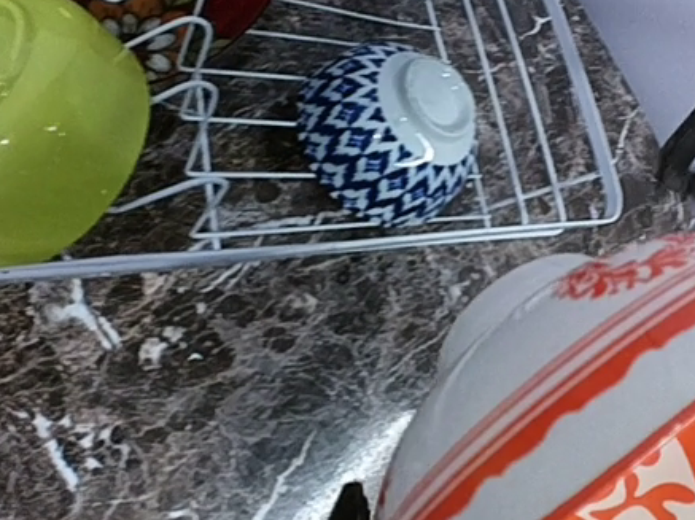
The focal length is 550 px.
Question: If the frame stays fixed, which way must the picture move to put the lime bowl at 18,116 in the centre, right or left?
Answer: right

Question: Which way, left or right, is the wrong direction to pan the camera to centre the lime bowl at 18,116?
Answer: right

